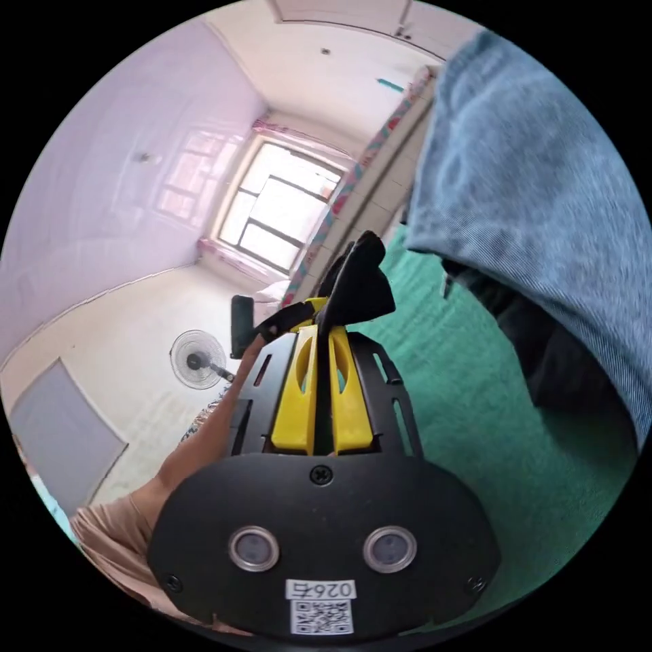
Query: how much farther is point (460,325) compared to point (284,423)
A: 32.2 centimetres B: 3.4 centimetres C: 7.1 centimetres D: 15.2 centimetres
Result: D
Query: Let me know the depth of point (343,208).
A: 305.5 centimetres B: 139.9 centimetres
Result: B
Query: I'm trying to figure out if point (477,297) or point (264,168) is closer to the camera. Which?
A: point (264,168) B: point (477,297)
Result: B
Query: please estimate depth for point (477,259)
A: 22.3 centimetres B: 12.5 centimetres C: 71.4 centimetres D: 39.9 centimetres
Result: B
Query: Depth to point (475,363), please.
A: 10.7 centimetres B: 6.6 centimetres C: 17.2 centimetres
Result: C
